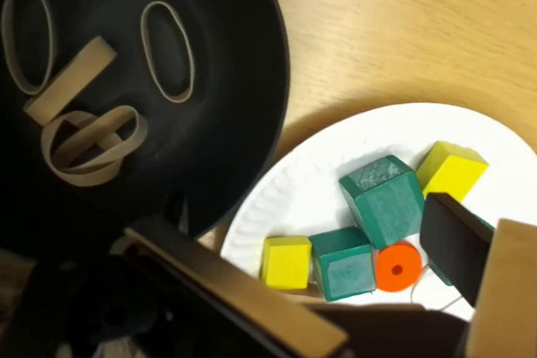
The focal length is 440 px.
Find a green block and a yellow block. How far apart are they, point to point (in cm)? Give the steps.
Green block: at (380, 187), depth: about 24.8 cm
Yellow block: at (449, 173), depth: about 25.7 cm
Gap in the image plane: about 4.4 cm
Depth gap = 25.7 - 24.8 = 0.9 cm
Distance = sqrt(gap in the image plane^2 + depth gap^2) = sqrt(4.4^2 + 0.9^2) = 4.5 cm
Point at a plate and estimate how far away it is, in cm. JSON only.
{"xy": [295, 205], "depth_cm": 27.2}
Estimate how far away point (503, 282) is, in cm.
9.4
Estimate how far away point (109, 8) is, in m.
0.23
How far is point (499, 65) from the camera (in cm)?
26.2
